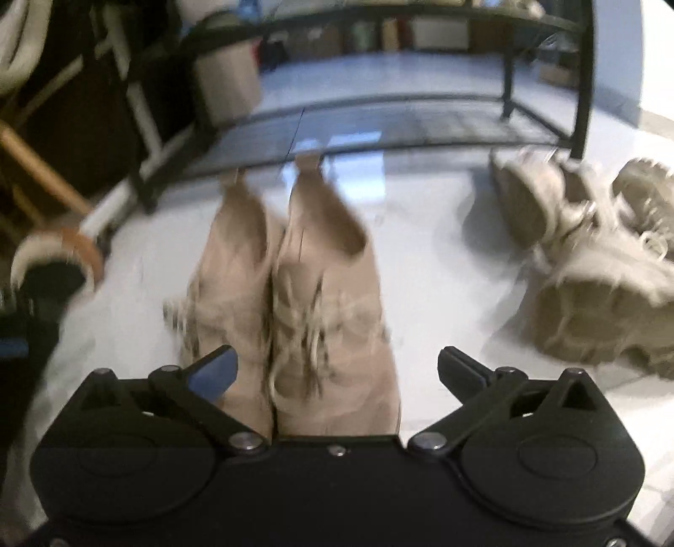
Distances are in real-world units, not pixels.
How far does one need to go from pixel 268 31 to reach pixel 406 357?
425 millimetres

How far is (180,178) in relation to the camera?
17.61 inches

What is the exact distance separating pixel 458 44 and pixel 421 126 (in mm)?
2215

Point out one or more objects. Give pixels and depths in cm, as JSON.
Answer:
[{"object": "black metal shoe rack", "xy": [379, 122], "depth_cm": 63.9}]

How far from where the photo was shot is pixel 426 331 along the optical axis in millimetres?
256

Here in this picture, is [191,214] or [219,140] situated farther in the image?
[219,140]

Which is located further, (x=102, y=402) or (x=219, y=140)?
(x=219, y=140)

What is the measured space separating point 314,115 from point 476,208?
0.559 meters

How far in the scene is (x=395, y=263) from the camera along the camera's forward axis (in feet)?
1.047

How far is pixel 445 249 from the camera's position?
323 millimetres

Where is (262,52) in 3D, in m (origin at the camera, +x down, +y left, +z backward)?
(-2.041, 0.700, -2.227)

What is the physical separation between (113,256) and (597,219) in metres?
0.661

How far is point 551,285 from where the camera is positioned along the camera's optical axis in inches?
7.32

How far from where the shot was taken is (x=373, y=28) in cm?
220.7

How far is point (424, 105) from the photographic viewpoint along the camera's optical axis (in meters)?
0.711

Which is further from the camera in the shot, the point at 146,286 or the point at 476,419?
the point at 146,286

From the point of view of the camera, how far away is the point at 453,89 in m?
0.891

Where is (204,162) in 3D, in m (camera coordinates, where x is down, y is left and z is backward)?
(-0.270, 0.312, -0.640)
